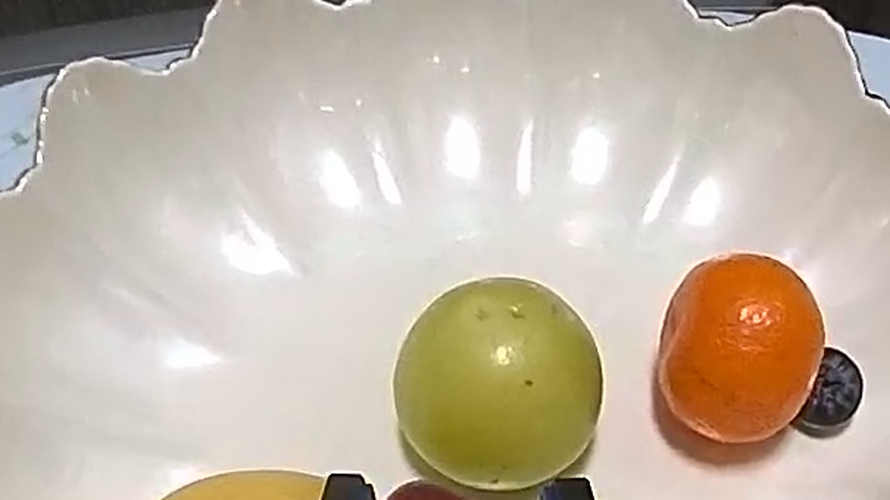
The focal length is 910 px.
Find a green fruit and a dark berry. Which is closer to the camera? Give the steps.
Green fruit: at (495, 374), depth ≈ 19.0 cm
Dark berry: at (837, 387), depth ≈ 21.4 cm
Compare the depths: 19.0 < 21.4
Closer to the camera: green fruit
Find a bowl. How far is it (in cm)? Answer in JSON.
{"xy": [200, 280], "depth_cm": 24.9}
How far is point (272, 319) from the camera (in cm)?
25.2
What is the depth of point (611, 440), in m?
0.222
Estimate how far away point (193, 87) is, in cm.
25.4
